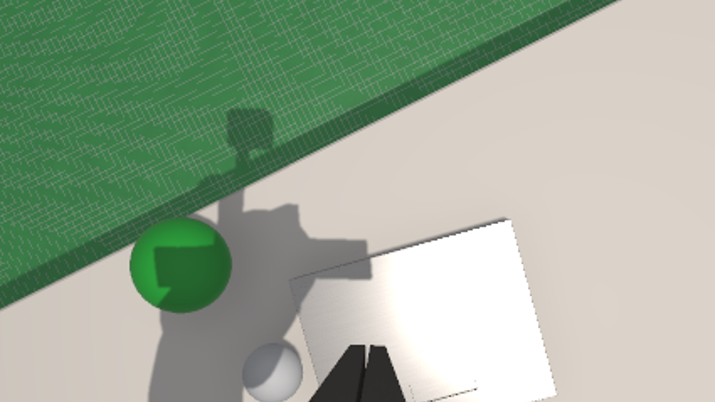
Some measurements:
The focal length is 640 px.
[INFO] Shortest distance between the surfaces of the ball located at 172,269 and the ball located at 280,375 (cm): 4.4 centimeters
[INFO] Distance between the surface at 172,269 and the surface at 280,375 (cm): 10.1 centimeters
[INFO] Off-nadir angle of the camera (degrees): 6 degrees
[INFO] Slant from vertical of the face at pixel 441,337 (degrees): 90 degrees
